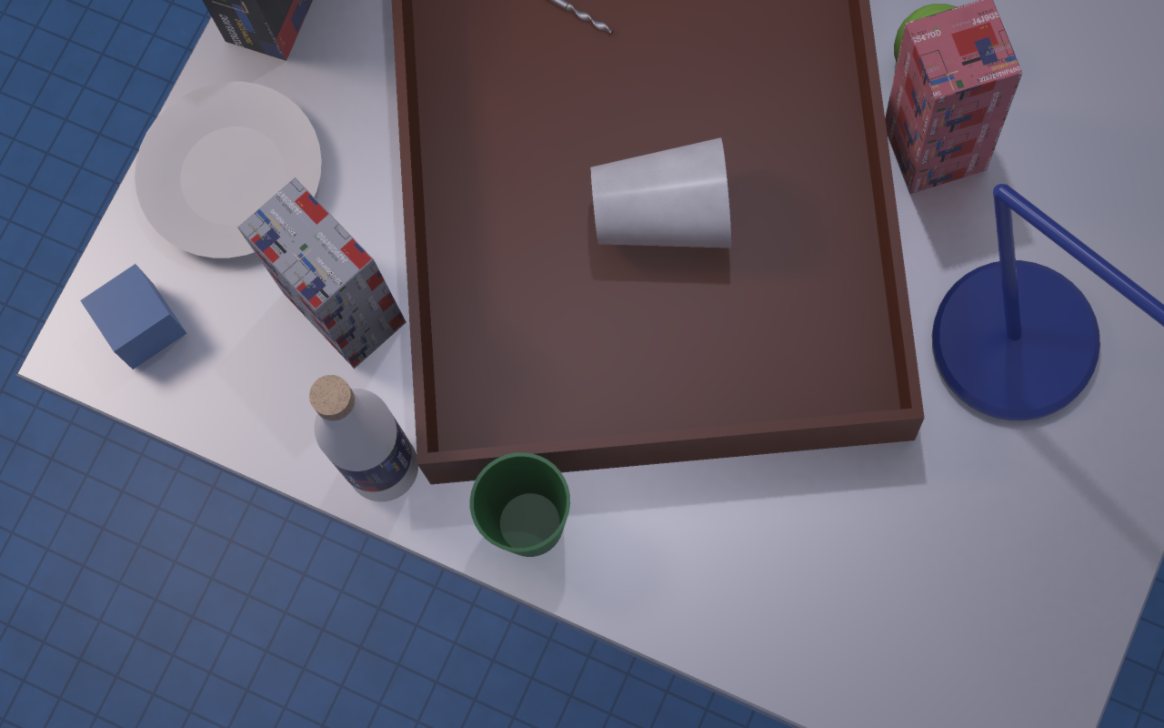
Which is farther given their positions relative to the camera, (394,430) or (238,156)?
(238,156)

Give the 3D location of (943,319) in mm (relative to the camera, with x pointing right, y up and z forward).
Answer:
(298, 36, 1589)

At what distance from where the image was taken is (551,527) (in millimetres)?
1577

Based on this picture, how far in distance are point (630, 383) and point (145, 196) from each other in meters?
0.450

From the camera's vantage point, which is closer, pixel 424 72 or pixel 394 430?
pixel 394 430

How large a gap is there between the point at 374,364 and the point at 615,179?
0.258 metres

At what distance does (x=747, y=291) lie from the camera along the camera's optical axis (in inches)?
63.88

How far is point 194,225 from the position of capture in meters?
1.665

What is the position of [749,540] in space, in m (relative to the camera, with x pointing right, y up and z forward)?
(0.136, -0.144, 1.568)

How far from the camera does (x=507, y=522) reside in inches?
62.23

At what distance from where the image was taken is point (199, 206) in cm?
167.5

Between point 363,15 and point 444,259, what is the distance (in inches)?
9.63

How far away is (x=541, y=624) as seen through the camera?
7.795ft

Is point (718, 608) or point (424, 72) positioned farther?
point (424, 72)

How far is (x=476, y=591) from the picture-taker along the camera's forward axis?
239.3 centimetres

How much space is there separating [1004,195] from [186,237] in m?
0.699

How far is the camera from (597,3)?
170.4 centimetres
